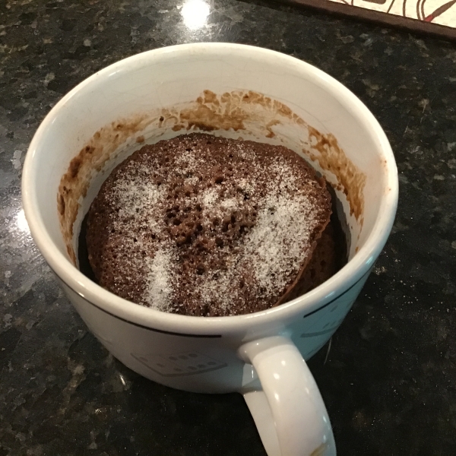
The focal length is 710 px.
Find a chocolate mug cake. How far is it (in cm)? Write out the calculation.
Position in the image: (211, 226)
Opposite edges: (88, 229), (339, 226)
Apparent size = sqrt((339 - 88)^2 + (229 - 226)^2) = 251 px
Real size ≈ 7.8 cm
Distance from the camera = focal length * real size / apparent size = 710 * 7.8 / 251 = 22.1 cm
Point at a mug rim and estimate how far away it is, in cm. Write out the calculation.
Position in the image: (216, 322)
Opposite edges: (31, 228), (396, 194)
Apparent size = sqrt((396 - 31)^2 + (228 - 194)^2) = 367 px
Real size ≈ 9.1 cm
Distance from the camera = focal length * real size / apparent size = 710 * 9.1 / 367 = 17.6 cm
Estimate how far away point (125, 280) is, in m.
0.21
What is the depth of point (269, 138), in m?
0.25
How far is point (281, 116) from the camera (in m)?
0.24
